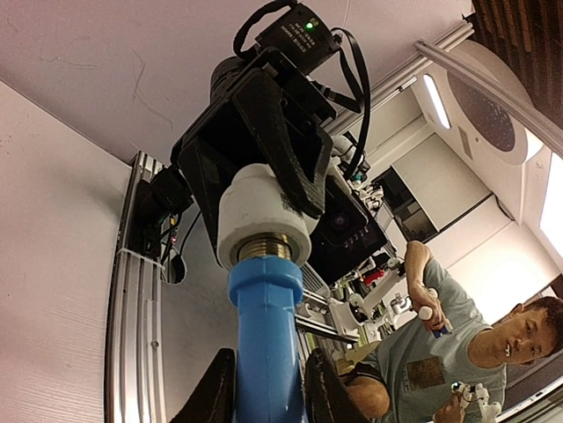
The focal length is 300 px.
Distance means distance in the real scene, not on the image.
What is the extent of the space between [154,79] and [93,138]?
0.215 meters

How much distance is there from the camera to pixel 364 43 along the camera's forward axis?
0.606 meters

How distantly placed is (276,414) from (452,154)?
5762mm

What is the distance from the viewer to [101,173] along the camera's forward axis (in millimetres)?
579

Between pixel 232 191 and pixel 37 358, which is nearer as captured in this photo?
pixel 232 191

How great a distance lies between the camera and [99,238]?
0.489 meters

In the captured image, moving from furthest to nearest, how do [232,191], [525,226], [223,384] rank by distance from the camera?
[525,226], [232,191], [223,384]

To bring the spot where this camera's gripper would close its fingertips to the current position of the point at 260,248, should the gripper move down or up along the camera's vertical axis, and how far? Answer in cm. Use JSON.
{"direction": "up", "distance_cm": 3.7}

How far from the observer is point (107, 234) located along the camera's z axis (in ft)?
1.668

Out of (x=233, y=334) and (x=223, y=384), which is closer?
(x=223, y=384)

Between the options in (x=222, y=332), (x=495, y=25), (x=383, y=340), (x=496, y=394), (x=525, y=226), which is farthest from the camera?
(x=525, y=226)

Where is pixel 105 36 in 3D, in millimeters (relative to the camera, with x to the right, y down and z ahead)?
(-346, -347, 479)

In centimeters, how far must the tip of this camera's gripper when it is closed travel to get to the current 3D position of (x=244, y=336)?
1.9

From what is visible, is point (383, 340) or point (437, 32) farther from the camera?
point (383, 340)

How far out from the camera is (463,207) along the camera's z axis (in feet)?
13.905

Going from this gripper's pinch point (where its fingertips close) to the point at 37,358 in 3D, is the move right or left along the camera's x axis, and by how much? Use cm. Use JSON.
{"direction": "left", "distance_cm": 31.4}

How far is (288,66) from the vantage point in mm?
163

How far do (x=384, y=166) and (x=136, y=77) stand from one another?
552.7 cm

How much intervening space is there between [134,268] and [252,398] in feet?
1.669

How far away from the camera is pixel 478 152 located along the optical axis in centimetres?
365.8

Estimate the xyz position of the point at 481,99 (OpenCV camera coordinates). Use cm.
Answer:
(208.7, -107.6, 238.5)

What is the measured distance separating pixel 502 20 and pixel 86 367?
2851 millimetres

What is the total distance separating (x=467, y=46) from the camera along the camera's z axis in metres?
2.086

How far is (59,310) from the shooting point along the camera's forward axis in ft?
1.132

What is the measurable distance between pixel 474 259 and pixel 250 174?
4.860 meters

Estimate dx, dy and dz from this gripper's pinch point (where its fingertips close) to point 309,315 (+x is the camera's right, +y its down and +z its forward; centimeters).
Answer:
(11.0, 28.8, 80.1)

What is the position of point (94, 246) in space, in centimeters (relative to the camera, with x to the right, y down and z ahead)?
(-32.2, 7.1, 46.8)
